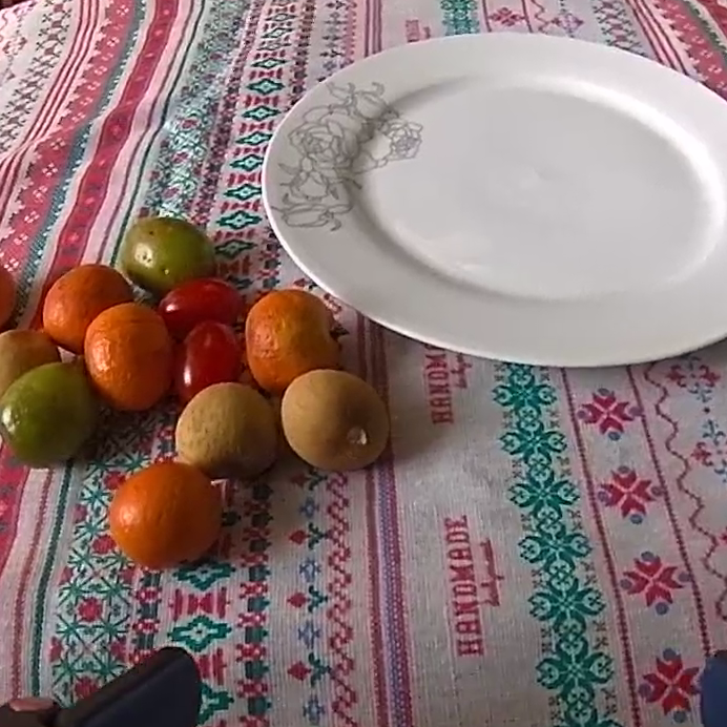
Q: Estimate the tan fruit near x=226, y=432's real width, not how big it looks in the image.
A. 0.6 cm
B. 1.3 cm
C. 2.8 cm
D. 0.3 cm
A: C
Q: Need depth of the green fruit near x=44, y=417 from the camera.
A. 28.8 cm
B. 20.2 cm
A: B
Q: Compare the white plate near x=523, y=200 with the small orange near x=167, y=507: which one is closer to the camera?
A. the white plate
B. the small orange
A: B
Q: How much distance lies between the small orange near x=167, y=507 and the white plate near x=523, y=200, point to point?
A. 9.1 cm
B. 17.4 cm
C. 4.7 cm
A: B
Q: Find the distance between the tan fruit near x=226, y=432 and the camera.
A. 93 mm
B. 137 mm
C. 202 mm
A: C
